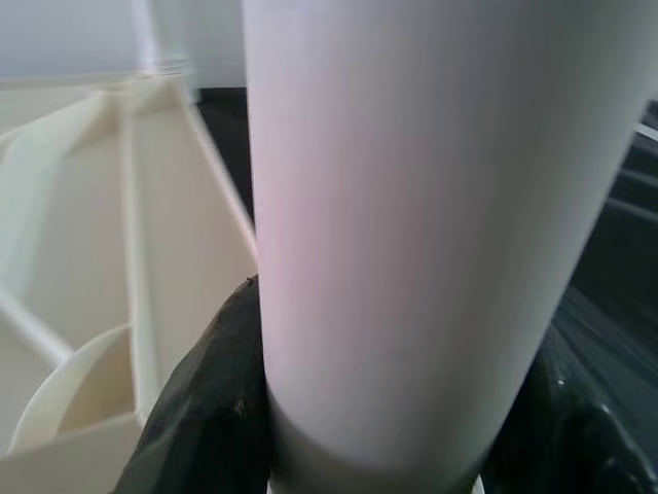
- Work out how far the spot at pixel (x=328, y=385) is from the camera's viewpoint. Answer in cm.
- 5.5 cm
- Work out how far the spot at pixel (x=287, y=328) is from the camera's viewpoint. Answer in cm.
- 5.6 cm
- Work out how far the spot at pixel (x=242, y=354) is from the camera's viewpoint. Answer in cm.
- 6.1 cm
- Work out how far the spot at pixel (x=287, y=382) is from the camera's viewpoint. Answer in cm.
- 5.9 cm
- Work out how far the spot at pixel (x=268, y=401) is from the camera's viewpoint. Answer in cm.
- 6.2 cm
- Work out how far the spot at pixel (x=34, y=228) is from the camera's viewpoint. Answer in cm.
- 23.3 cm
